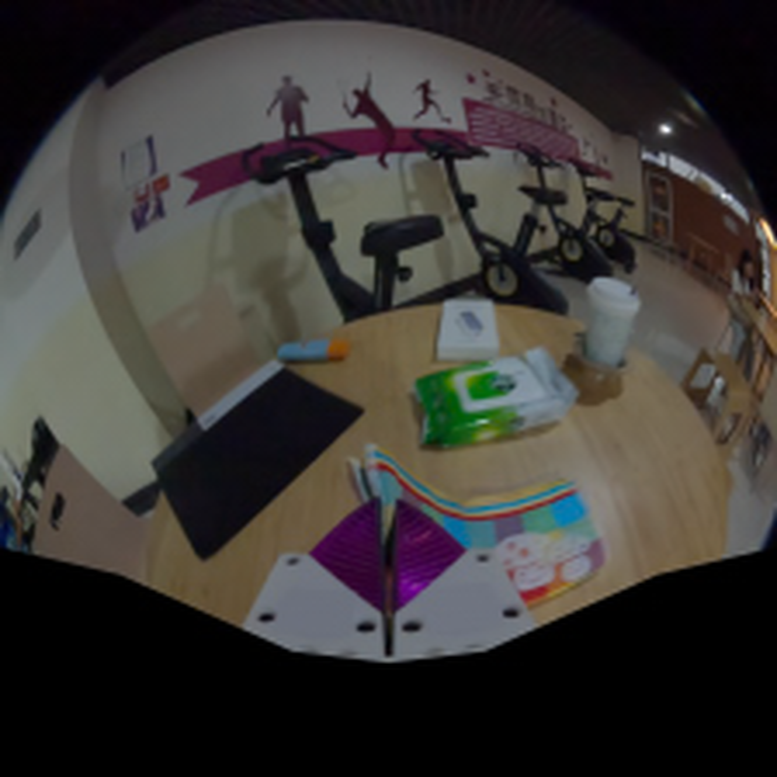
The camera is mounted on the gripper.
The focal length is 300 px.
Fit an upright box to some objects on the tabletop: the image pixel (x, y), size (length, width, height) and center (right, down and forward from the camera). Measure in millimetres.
1. black folder: [213, 480]; [317, 213, 19]; [-218, 88, 414] mm
2. green wet wipes pack: [483, 400]; [210, 108, 47]; [145, 14, 394] mm

